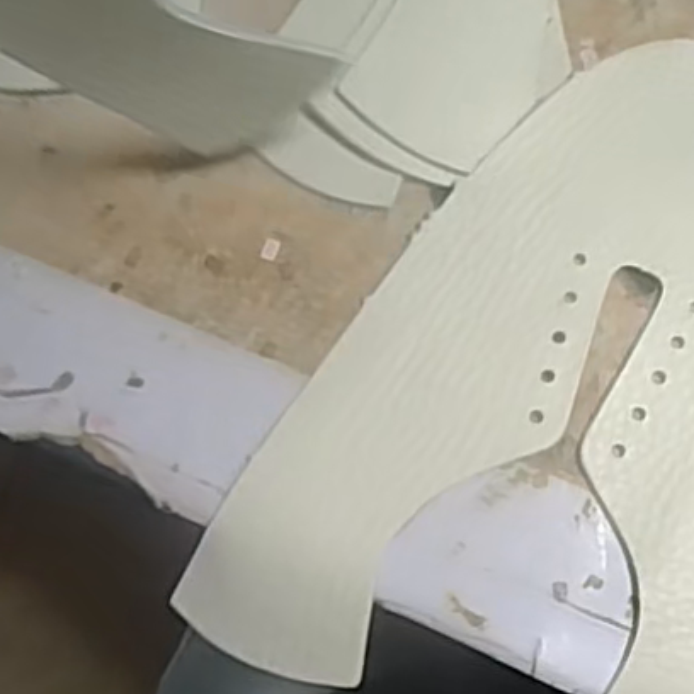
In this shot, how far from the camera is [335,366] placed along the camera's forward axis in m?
0.349

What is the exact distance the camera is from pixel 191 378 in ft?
1.173

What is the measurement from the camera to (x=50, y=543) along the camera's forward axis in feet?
4.199

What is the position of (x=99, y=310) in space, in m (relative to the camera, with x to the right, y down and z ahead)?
(-0.083, -0.012, 0.367)

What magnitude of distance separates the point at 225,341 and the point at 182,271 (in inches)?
1.18

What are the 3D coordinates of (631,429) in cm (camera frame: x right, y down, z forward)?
(9.6, 2.8, 32.9)

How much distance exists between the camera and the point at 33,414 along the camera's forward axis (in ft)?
1.186

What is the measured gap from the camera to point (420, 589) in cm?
32.8

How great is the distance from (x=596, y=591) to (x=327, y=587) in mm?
88

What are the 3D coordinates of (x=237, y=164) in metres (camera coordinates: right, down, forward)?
(-0.037, -0.065, 0.373)

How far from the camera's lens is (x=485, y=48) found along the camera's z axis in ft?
1.186

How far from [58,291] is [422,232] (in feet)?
0.417

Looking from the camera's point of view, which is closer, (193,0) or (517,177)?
(517,177)

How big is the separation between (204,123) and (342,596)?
0.157m

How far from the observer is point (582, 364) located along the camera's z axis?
33.7 centimetres

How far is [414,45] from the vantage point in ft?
1.194

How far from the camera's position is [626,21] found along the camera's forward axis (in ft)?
1.209

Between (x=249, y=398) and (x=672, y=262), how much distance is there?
15.3 centimetres

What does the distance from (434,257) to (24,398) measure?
5.75 inches
